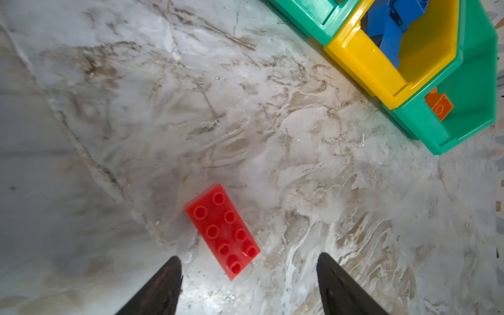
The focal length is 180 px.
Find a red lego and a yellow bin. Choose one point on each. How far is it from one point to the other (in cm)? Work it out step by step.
Red lego: at (210, 210), depth ≈ 13.1 cm
Yellow bin: at (428, 51), depth ≈ 20.5 cm
Difference across the image ≈ 28.3 cm
Depth difference = 20.5 - 13.1 = 7.4 cm
Distance = sqrt(difference across the image^2 + depth difference^2) = sqrt(28.3^2 + 7.4^2) = 29.3 cm
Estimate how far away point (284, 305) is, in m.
0.172
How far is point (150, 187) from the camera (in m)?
0.134
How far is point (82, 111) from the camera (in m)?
0.122
